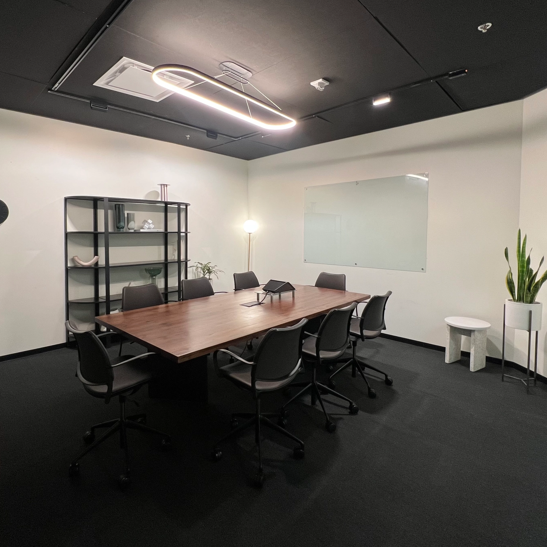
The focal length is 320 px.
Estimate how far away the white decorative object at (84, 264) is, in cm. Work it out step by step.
Edge pixels: (71, 258), (99, 258)
Physical size ≈ 38.3 cm
Size in the image = 99 − 71 = 28 px
Distance from the camera = focal length × physical size / size in the image = 320 × 38.3 / 28 = 437.7 cm
